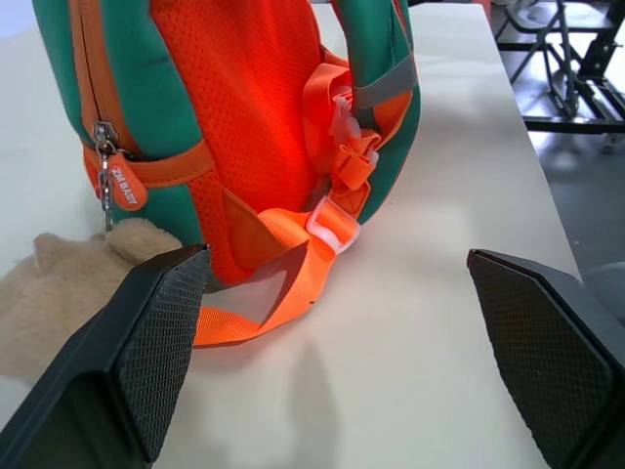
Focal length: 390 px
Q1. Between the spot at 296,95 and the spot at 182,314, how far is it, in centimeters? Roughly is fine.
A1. Approximately 18 centimeters.

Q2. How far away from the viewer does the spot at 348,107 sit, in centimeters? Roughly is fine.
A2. Looks like 21 centimeters.

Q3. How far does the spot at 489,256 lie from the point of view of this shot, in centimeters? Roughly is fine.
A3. It's about 10 centimeters away.

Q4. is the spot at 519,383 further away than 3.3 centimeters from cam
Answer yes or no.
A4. yes

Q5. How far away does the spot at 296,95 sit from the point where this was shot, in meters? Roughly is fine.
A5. Its depth is about 0.23 meters.

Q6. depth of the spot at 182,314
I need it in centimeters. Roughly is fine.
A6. 8 centimeters, roughly.

